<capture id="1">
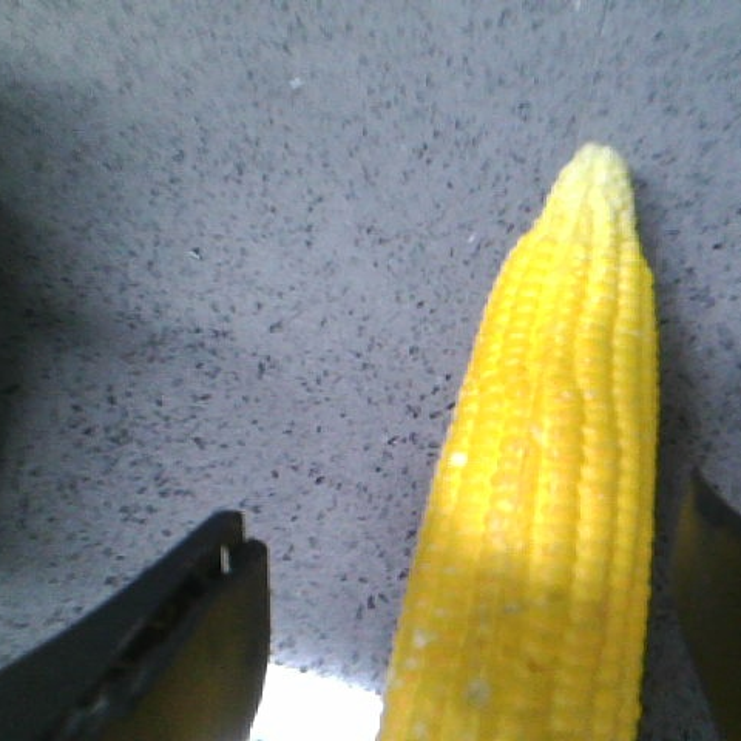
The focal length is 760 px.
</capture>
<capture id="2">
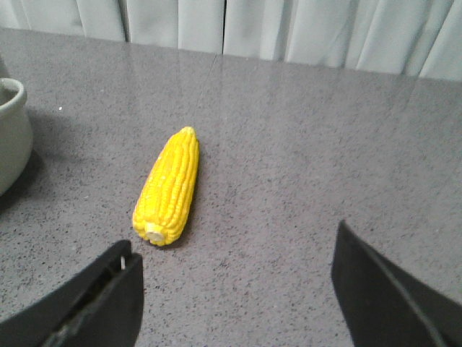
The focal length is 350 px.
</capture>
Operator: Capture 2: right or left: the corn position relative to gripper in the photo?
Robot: left
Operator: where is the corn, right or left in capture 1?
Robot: right
